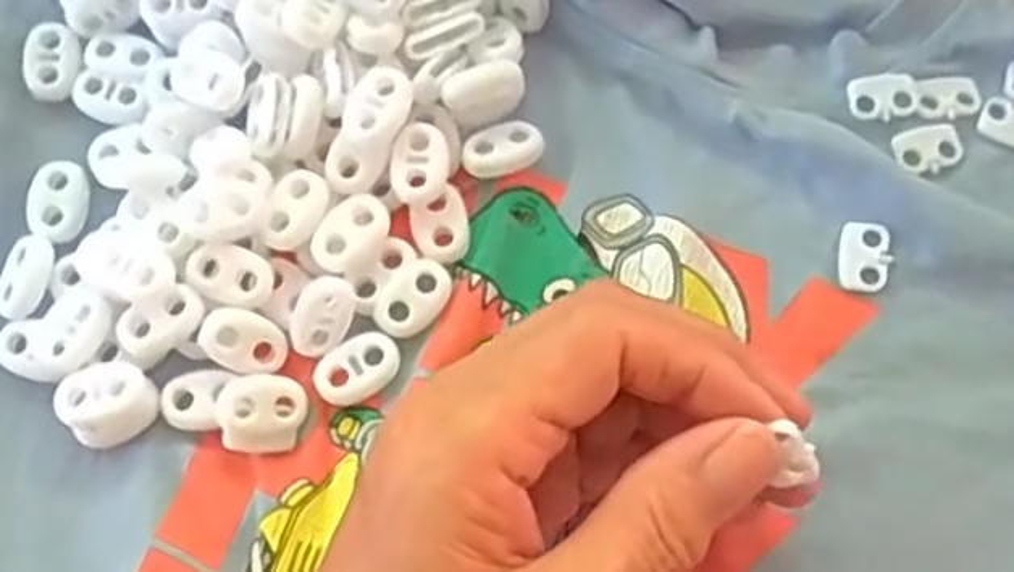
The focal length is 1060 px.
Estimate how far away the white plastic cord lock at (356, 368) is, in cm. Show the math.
Endpoints: (319, 395), (396, 344)
Actual span ≈ 2.4 cm
Span in pixels = √((396 − 319)² + (395 − 344)²) = 92 px
Depth = focal length × actual span ÷ span in pixels = 1060 × 2.4 ÷ 92 = 27.7 cm
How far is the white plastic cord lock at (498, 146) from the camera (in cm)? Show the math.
Endpoints: (461, 162), (543, 138)
Actual span ≈ 2.3 cm
Span in pixels = √((543 − 461)² + (162 − 138)²) = 85 px
Depth = focal length × actual span ÷ span in pixels = 1060 × 2.3 ÷ 85 = 28.7 cm
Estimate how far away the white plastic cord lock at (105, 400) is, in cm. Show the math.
Endpoints: (52, 404), (159, 404)
Actual span ≈ 2.7 cm
Span in pixels = 159 − 52 = 107 px
Depth = focal length × actual span ÷ span in pixels = 1060 × 2.7 ÷ 107 = 26.7 cm
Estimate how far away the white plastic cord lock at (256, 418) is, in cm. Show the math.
Endpoints: (215, 412), (307, 412)
Actual span ≈ 2.3 cm
Span in pixels = 307 − 215 = 92 px
Depth = focal length × actual span ÷ span in pixels = 1060 × 2.3 ÷ 92 = 26.5 cm
